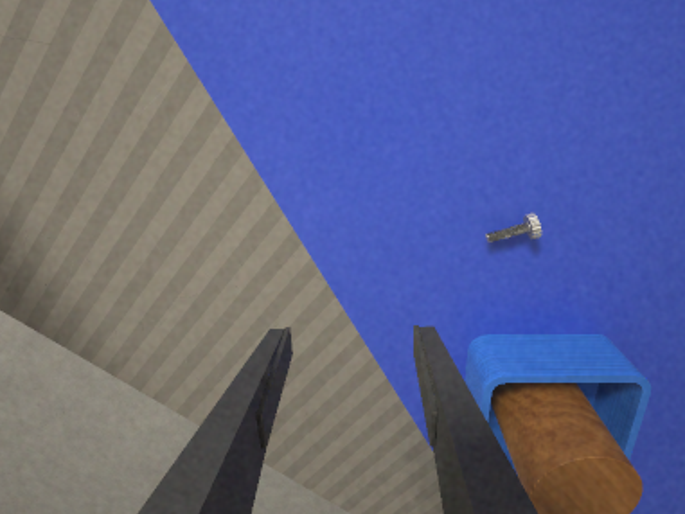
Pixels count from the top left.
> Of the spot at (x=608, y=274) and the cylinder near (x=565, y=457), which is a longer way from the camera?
spot at (x=608, y=274)
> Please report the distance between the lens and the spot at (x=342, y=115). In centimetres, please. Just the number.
20.4
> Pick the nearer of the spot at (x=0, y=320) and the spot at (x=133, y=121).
spot at (x=133, y=121)
